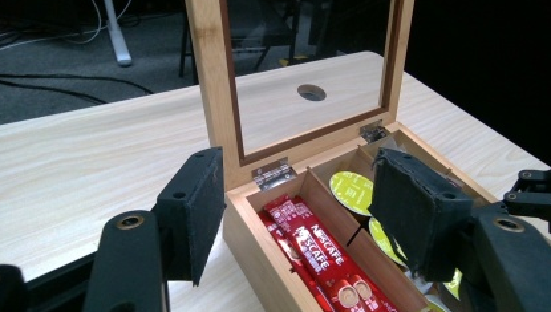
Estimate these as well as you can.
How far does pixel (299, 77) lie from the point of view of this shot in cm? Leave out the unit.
24.8
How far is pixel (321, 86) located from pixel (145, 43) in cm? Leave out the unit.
177.5
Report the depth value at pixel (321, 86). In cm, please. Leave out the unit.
26.9
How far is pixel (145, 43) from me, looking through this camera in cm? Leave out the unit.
171.8
